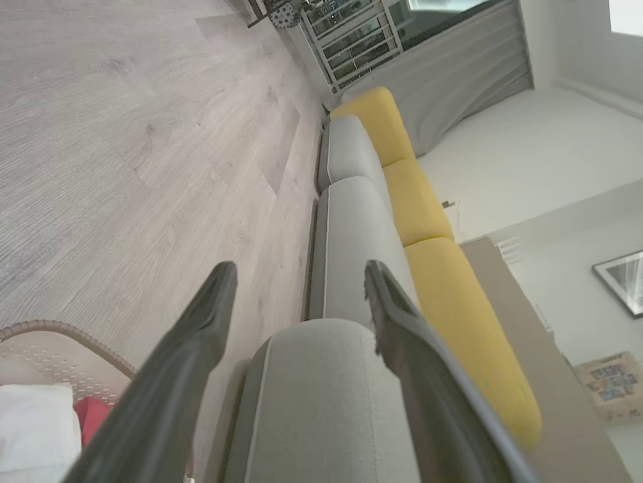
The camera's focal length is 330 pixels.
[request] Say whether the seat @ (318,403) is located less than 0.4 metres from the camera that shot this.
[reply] No.
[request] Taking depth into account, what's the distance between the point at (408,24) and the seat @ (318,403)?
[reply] Roughly 3.90 metres.
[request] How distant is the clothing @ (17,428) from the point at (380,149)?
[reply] Roughly 2.94 metres.
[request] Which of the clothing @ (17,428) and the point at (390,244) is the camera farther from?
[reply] The point at (390,244).
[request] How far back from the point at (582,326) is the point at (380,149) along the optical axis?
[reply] Roughly 1.11 metres.
